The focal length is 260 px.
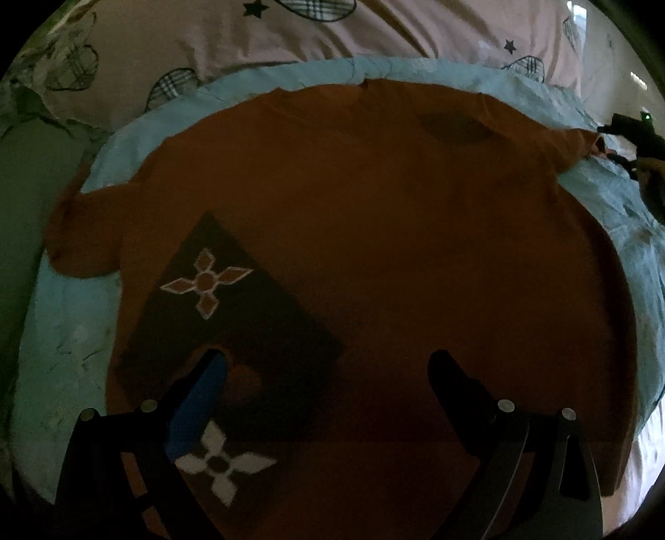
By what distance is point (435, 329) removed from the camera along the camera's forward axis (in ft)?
0.507

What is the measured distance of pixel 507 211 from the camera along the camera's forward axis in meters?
0.187

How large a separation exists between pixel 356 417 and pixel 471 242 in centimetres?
15.5

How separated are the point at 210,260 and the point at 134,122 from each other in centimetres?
44.4

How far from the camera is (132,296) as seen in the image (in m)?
0.175

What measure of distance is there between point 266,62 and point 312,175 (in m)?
0.340

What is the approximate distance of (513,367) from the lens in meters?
0.127

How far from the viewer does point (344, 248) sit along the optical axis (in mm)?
192

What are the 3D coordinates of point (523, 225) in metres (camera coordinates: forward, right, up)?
(0.177, 0.175, 0.048)

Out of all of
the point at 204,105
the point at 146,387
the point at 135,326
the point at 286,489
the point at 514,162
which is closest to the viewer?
the point at 286,489

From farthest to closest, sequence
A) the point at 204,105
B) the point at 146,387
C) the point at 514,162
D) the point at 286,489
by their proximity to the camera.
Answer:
the point at 204,105
the point at 514,162
the point at 146,387
the point at 286,489

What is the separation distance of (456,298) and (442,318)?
19 millimetres

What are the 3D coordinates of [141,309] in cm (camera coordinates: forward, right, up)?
(17.1, -15.4, -2.5)

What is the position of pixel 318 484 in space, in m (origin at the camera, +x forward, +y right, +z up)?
(0.114, -0.005, -0.120)

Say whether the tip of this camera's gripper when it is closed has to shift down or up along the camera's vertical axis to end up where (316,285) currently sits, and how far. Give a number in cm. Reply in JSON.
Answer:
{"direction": "up", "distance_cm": 3.0}

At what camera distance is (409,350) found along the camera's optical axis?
0.492ft

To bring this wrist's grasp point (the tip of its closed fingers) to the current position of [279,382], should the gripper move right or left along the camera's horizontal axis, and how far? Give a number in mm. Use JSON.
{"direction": "left", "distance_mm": 30}

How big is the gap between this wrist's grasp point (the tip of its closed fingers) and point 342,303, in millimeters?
46

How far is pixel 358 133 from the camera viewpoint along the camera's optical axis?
0.256 metres

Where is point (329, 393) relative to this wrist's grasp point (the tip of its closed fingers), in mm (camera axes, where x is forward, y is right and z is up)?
(12, 1, -34)

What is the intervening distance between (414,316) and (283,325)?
0.285ft

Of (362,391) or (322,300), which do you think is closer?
(362,391)

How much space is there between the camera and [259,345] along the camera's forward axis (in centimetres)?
16.1

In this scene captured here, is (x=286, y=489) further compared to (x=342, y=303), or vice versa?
(x=342, y=303)

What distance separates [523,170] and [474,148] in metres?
0.062

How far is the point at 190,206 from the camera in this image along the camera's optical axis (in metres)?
0.211

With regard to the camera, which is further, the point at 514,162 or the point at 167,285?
the point at 514,162
